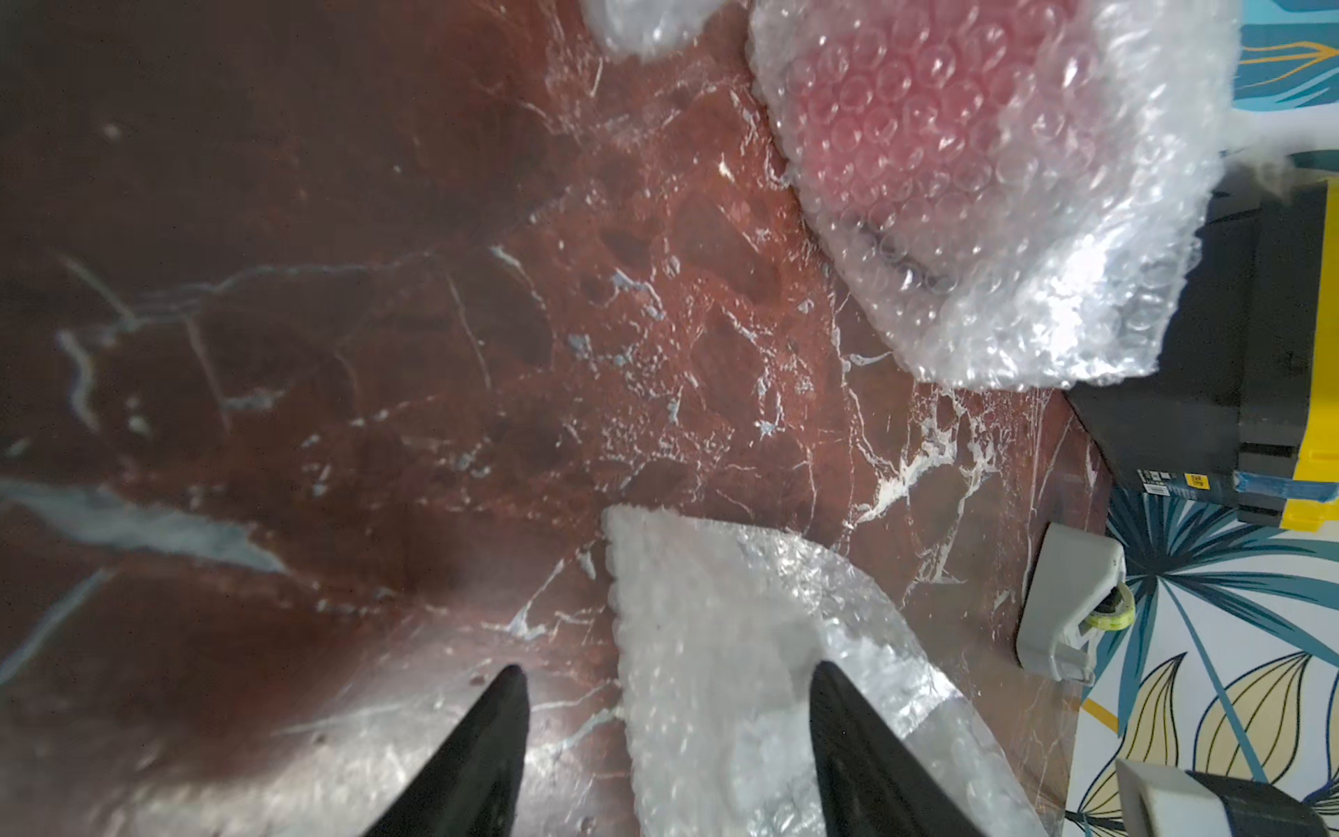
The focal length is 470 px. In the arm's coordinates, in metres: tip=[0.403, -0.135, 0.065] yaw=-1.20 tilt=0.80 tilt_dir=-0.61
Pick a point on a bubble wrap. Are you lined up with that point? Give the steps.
Bubble wrap: pixel (1001, 137)
Where the gripper would land if lowered straight down: (562, 604)
Gap right in the picture ≈ 0.082 m
Gap up in the picture ≈ 0.114 m
Picture right, in the arm's axes = (cos(yaw), sin(yaw)) = (cos(-1.20), sin(-1.20)) = (0.362, -0.932)
Picture up, in the arm's axes = (-sin(yaw), cos(yaw)) = (0.932, 0.362)
Move = gap right · picture right + gap up · picture up = 0.082 · (0.362, -0.932) + 0.114 · (0.932, 0.362) = (0.136, -0.035) m
Target = tip + move = (0.403, -0.135) + (0.136, -0.035) = (0.539, -0.170) m
Distance to move = √(0.136² + (-0.035)²) = 0.140 m
Lined up (within 0.02 m)? 0.140 ≥ 0.02, so no
